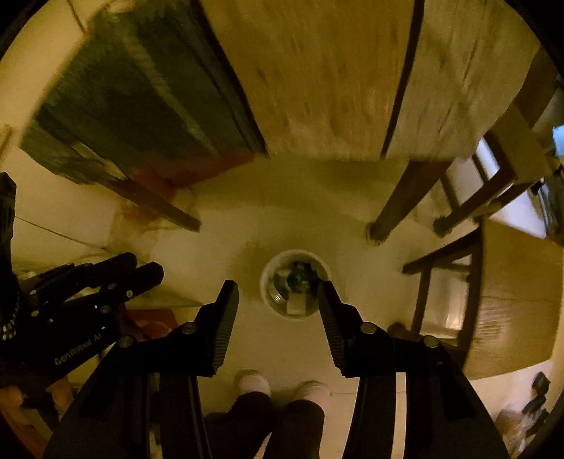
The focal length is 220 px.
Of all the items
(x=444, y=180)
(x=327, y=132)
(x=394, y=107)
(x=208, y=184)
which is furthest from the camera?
(x=208, y=184)

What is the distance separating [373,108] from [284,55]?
0.283 ft

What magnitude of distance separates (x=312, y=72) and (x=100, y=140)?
0.275m

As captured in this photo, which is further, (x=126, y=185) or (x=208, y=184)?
(x=208, y=184)

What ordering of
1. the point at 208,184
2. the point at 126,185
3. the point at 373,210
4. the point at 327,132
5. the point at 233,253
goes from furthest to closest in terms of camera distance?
1. the point at 208,184
2. the point at 233,253
3. the point at 373,210
4. the point at 126,185
5. the point at 327,132

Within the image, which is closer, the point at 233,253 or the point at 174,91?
the point at 174,91

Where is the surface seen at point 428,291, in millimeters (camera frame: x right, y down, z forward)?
(375, 141, 424)

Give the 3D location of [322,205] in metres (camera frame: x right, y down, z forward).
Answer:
(0.165, -0.098, 0.748)

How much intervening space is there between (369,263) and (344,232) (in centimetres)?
13.5

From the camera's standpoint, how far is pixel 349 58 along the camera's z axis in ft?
0.348

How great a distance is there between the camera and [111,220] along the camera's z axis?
882 millimetres

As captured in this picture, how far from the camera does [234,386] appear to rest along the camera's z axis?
2.093ft

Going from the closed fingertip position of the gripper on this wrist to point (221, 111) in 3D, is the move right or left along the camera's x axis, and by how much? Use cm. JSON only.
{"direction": "left", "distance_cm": 5.0}

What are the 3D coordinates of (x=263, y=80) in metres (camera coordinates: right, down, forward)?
(-0.009, -0.118, 0.138)

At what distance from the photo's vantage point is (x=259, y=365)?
645 mm

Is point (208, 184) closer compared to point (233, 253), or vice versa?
point (233, 253)

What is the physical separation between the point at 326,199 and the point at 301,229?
0.140m

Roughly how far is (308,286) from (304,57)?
0.544 metres

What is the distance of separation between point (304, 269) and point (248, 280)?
23.0 cm

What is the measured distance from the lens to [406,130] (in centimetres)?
16.4

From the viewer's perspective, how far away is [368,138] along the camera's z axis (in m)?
0.189

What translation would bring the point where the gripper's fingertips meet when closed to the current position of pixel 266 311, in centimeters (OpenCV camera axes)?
(-3.1, 22.2, 56.4)

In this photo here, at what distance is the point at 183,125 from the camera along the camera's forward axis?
0.195 metres

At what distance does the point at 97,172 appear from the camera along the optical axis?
11.47 inches

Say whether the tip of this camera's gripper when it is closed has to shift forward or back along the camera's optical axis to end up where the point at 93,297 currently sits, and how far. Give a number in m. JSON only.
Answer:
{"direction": "back", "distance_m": 0.038}

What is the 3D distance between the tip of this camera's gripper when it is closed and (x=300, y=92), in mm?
152

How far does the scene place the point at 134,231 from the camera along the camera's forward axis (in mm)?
867
